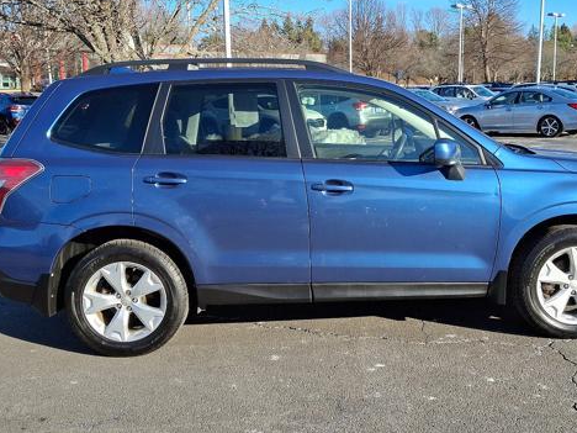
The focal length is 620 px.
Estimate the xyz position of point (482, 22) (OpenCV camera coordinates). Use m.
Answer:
(16.55, -16.51, 51.88)

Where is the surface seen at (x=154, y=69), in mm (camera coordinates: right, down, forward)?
(-908, -1001, 4287)

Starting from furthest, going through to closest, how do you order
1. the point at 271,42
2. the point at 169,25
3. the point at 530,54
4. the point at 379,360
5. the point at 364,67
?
the point at 530,54
the point at 364,67
the point at 271,42
the point at 169,25
the point at 379,360

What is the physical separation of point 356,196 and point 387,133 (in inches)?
20.2

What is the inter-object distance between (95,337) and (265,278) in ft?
3.76

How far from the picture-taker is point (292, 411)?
133 inches

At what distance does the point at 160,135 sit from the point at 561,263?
2730mm

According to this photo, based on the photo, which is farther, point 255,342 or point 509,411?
point 255,342

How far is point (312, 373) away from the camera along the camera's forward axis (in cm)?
379

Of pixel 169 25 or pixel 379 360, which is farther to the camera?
pixel 169 25

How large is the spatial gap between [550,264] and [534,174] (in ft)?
1.93

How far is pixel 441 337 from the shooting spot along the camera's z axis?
4219 mm

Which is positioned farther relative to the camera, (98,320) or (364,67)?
(364,67)

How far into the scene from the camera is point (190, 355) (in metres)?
4.11

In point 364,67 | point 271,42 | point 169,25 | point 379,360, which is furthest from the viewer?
point 364,67

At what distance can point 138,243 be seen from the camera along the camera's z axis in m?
4.02

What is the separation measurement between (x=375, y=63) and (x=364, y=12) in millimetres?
4290

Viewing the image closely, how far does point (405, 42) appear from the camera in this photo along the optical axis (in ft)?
195

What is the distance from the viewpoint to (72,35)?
38.3 feet

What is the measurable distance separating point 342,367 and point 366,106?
5.46ft

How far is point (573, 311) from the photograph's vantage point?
4.06m

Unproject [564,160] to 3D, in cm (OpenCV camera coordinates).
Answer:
(187, -38, 412)

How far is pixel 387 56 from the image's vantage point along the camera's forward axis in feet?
176
